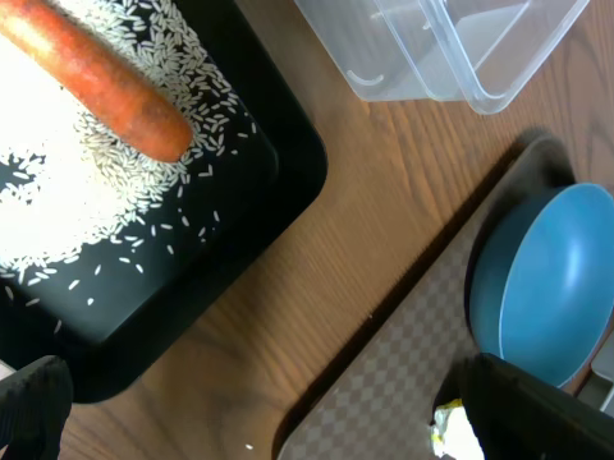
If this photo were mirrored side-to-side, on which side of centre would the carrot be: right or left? right
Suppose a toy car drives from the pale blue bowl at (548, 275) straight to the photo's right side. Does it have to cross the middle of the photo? no
